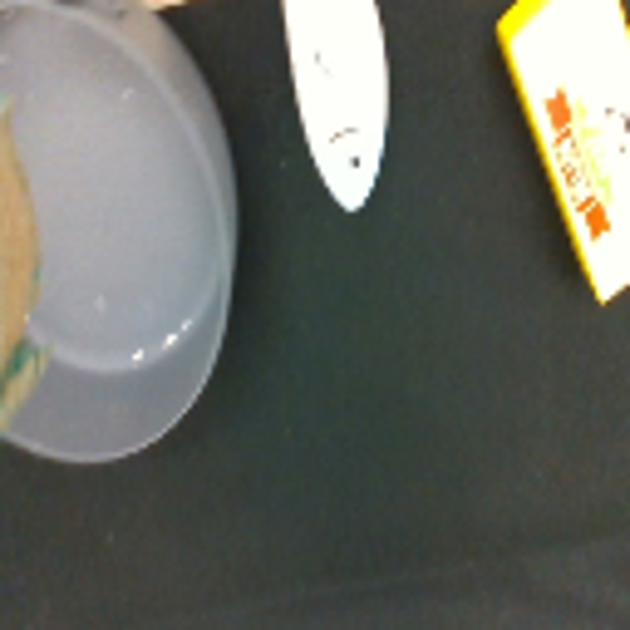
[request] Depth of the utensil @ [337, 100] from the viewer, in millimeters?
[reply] 212 mm.
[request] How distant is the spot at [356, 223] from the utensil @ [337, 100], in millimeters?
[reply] 41 mm.
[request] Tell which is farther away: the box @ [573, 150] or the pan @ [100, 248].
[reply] The pan.
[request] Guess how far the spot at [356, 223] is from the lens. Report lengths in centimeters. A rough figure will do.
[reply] 24 cm.
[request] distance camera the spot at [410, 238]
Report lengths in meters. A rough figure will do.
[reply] 0.24 m.
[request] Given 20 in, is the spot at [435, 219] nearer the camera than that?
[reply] Yes.
